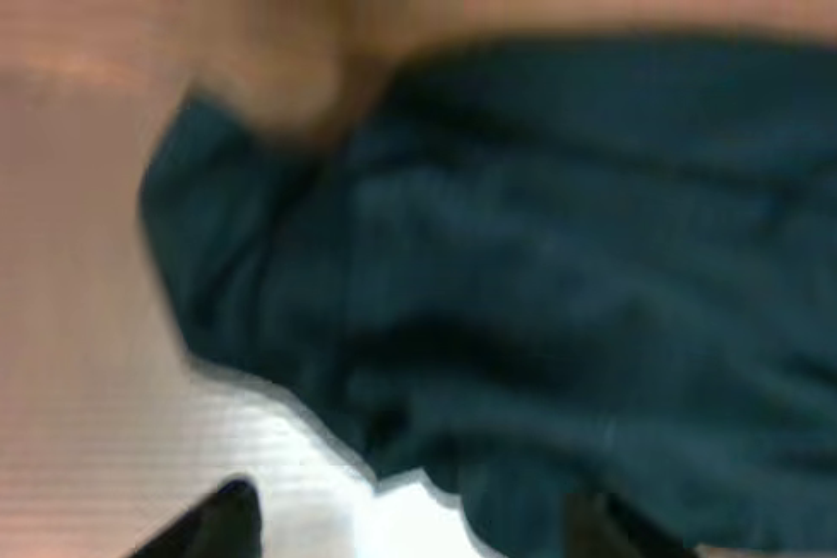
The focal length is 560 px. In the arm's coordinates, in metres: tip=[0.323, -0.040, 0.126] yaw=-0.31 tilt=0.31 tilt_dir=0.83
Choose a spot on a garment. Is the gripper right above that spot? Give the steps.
Garment: pixel (598, 284)
Where the gripper would land: (368, 342)
Offset right in the picture: about 0.087 m
Offset up in the picture: about 0.023 m
Picture right, in the arm's axes = (cos(yaw), sin(yaw)) = (cos(-0.31), sin(-0.31)) = (0.952, -0.305)
Picture up, in the arm's axes = (-sin(yaw), cos(yaw)) = (0.305, 0.952)
Move = offset right * picture right + offset up * picture up = 0.087 * (0.952, -0.305) + 0.023 * (0.305, 0.952) = (0.090, -0.005) m
New position = tip + move = (0.323, -0.040) + (0.090, -0.005) = (0.413, -0.045) m
Distance to move = sqrt(0.090^2 + (-0.005)^2) = 0.090 m
Lined up (within 0.02 m)? 0.090 >= 0.02, so no
